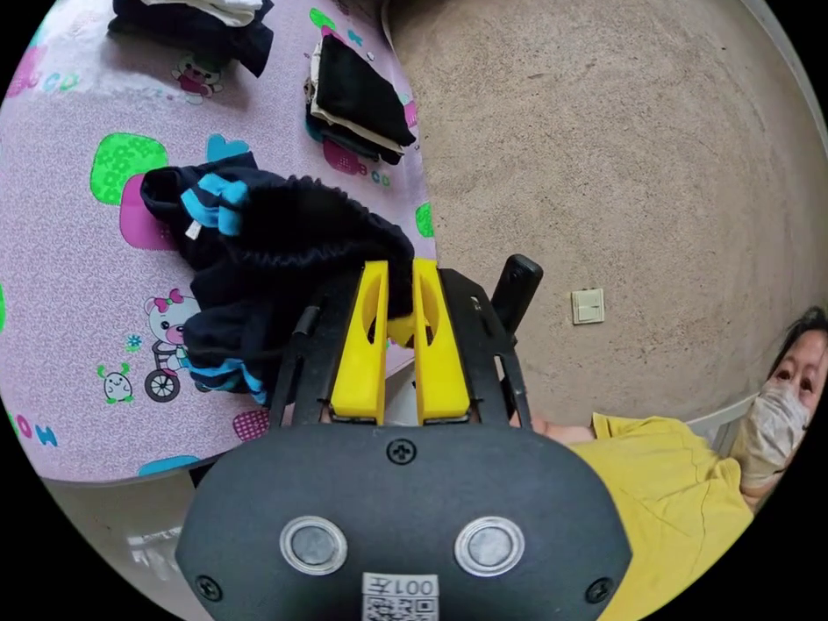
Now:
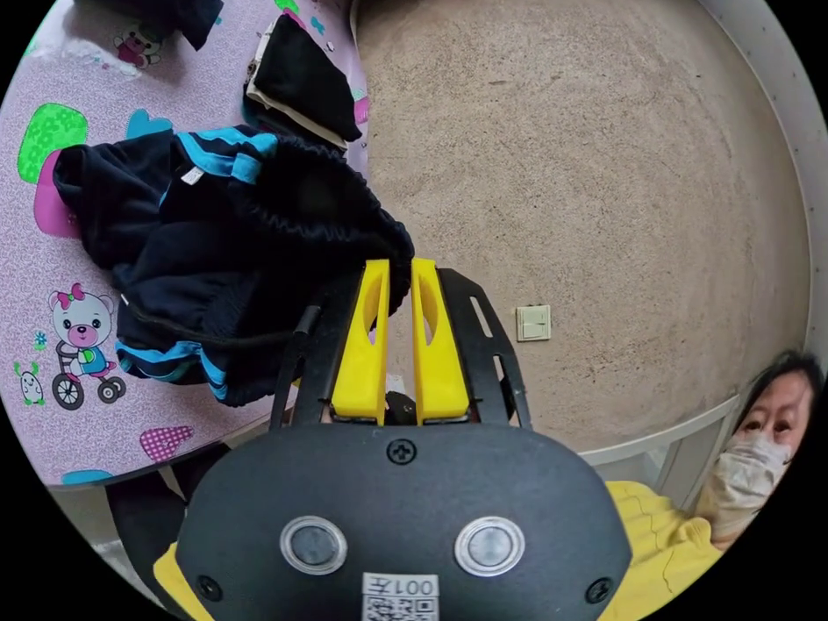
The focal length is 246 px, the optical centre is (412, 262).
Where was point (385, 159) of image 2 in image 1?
[438, 159]
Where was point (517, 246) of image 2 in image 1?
[570, 234]
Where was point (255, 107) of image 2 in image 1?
[319, 124]
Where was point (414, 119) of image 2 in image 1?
[461, 119]
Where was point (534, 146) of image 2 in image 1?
[578, 136]
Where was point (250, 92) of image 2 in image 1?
[314, 111]
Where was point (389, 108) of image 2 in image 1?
[436, 110]
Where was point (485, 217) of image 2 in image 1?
[538, 207]
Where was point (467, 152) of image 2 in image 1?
[516, 146]
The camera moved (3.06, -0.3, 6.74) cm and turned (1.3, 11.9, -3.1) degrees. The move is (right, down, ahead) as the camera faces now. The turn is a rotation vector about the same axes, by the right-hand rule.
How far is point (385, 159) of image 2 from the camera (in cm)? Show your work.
Match in image 1: (438, 159)
Lens distortion: small
Without the rotation = (438, 159) rotated by (-1.3, -11.9, 3.1) degrees = (392, 166)
Disparity in x = 392 - 385 = 7 px, too small to triangulate
Depth ~ 84.6 cm
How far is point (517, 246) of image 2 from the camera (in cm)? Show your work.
Match in image 1: (570, 234)
Lens distortion: too large to triangulate
Depth ~ 67.7 cm
